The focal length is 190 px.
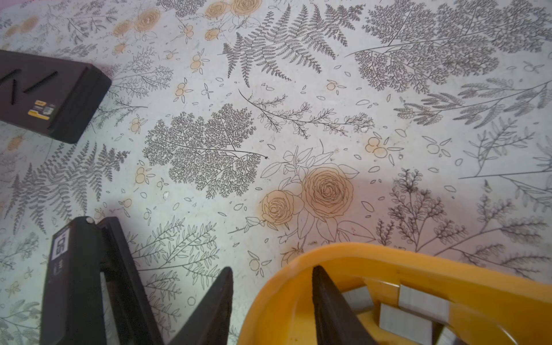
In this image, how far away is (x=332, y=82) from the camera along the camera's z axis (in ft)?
0.596

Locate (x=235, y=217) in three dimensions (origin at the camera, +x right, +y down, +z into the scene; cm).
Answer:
(-3.1, 3.9, 16.1)

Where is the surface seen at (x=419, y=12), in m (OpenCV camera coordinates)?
(0.141, -0.140, 0.186)

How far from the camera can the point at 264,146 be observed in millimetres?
176

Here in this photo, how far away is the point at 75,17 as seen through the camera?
1.031 feet

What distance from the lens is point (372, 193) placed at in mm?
146

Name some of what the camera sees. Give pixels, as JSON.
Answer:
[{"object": "staples", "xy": [405, 324]}]

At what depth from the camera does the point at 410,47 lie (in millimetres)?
176

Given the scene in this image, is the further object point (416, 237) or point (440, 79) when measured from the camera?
point (440, 79)

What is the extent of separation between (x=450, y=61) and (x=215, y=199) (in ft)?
0.757

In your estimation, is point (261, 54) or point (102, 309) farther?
point (261, 54)

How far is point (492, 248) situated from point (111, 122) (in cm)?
35.5

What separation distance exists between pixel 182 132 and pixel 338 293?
0.190 metres

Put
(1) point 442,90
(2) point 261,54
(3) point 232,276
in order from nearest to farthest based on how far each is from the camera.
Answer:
(3) point 232,276 → (1) point 442,90 → (2) point 261,54

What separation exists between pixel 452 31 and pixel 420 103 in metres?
0.078

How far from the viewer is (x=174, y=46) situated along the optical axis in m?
0.243

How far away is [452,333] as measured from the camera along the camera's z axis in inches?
4.25

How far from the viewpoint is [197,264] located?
6.13 inches
